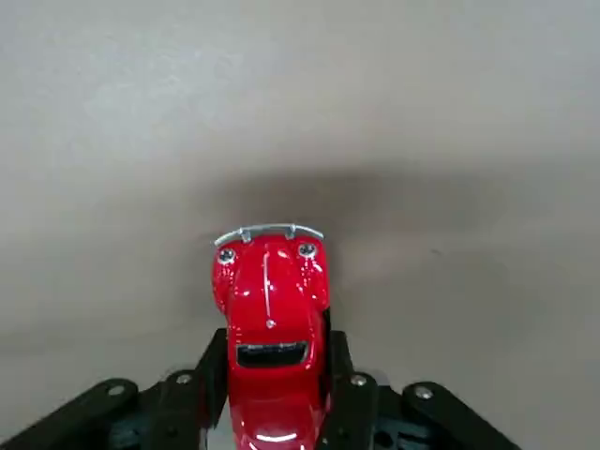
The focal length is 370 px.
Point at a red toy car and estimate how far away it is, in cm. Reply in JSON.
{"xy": [269, 269], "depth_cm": 13.3}
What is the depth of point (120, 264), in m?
0.179
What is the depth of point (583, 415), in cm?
20.2
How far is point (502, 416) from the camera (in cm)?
20.1
